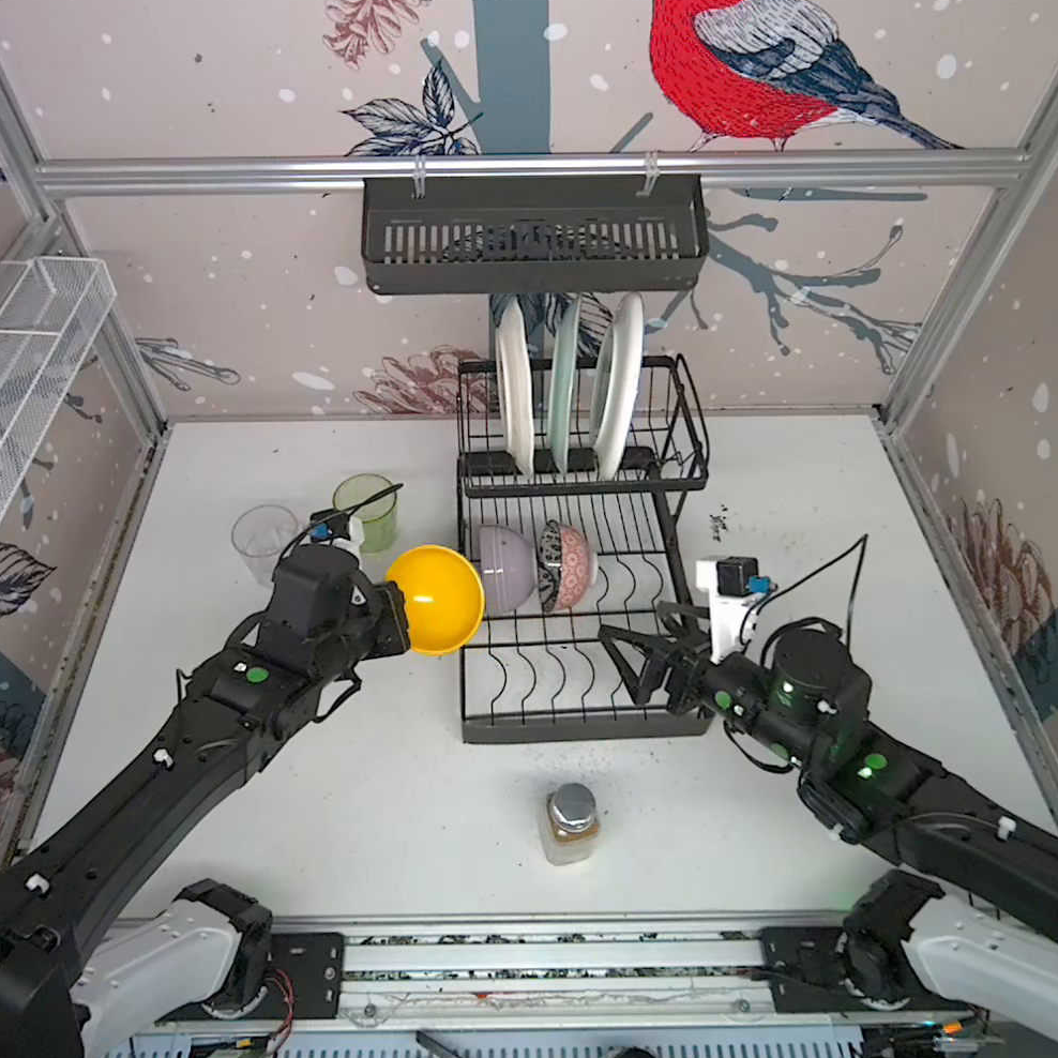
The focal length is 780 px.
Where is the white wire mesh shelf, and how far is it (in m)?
(16, 358), 0.869 m
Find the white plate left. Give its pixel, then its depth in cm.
(512, 365), 78.1 cm
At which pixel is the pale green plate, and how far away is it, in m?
(564, 362), 0.777 m
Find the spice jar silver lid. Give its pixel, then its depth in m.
(572, 829), 0.734 m
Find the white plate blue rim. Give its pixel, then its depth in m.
(618, 394), 0.770 m
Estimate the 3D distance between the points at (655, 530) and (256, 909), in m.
0.656
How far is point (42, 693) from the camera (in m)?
0.987
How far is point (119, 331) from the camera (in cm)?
113.5
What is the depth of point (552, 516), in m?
1.087
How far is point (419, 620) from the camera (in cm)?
83.7
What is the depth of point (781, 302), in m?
1.134
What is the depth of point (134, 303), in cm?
110.8
